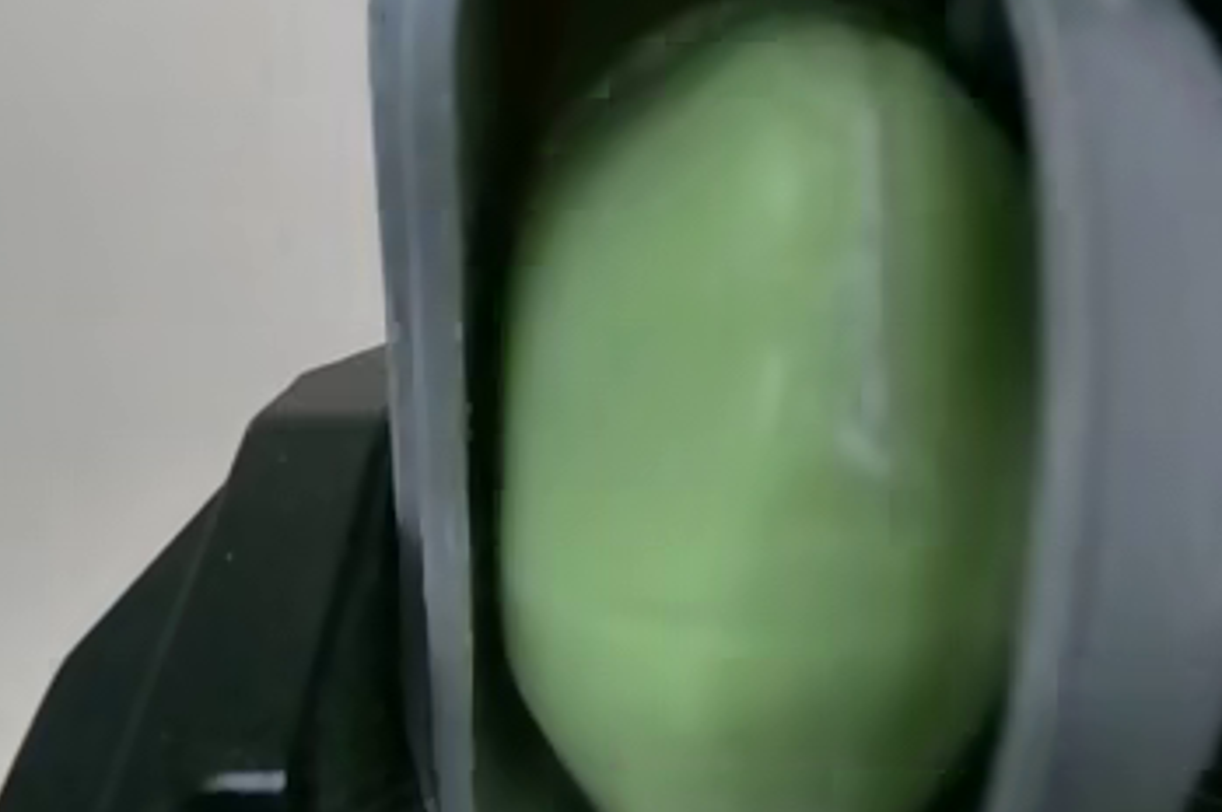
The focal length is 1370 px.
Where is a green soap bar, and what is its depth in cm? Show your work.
Position in the image: (838, 565)
Opposite edges: (505, 455), (1026, 474)
Apparent size = √((1026 − 505)² + (474 − 455)²) = 521 px
Actual size ≈ 2.2 cm
Depth = focal length × actual size / apparent size = 1370 × 2.2 / 521 = 5.8 cm
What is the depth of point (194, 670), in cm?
5.9
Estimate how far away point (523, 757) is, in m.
0.067
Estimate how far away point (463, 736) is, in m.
0.066
